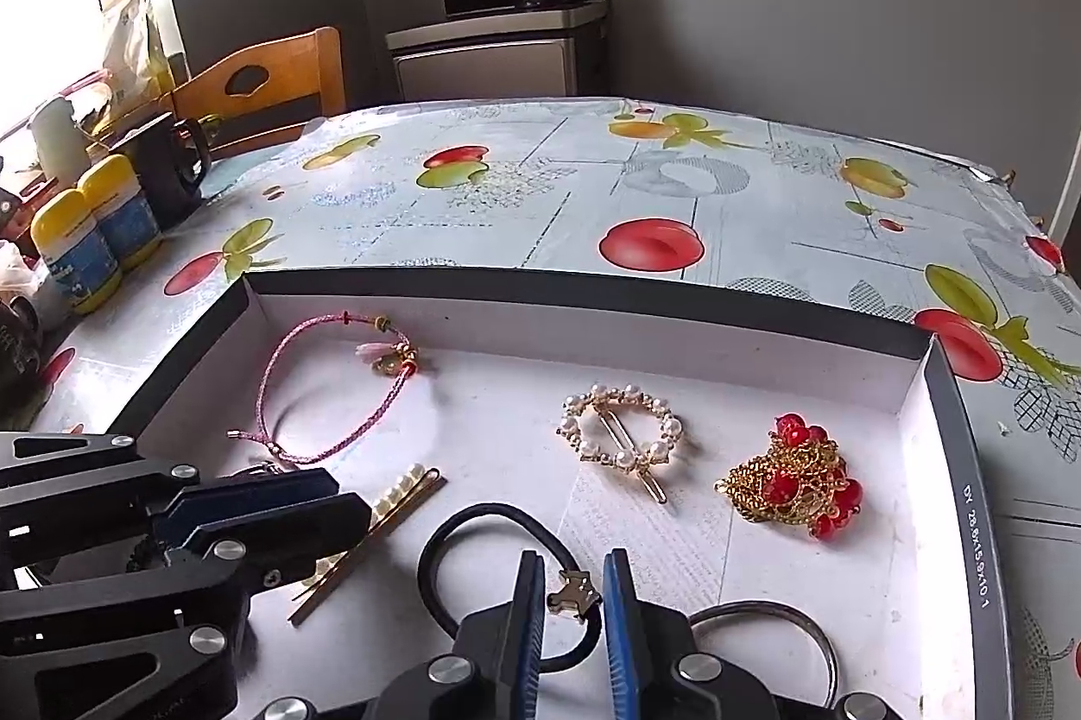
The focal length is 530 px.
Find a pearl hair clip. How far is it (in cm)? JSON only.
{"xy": [635, 460], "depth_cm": 16.1}
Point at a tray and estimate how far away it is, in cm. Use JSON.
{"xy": [903, 592], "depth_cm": 13.2}
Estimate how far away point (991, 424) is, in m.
0.17
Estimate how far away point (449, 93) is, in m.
0.90
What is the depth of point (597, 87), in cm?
101.9
